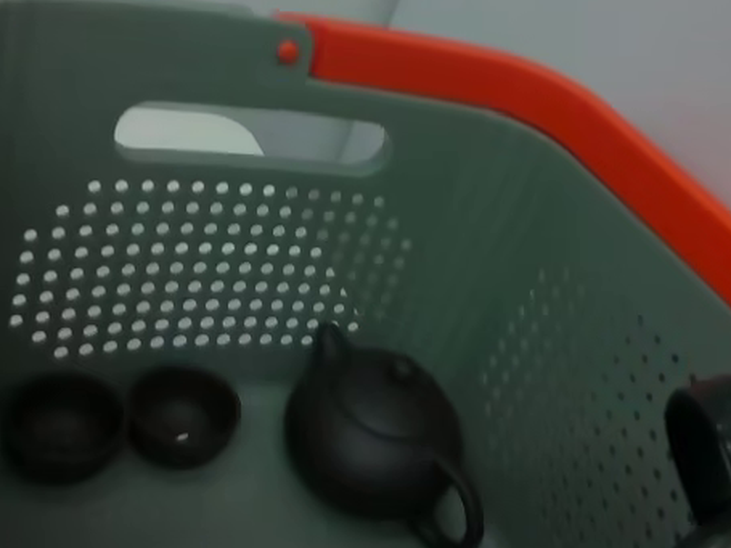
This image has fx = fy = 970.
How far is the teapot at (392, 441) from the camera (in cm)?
43.8
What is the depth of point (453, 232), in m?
0.436
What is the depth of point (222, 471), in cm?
41.8
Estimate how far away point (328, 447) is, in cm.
40.8
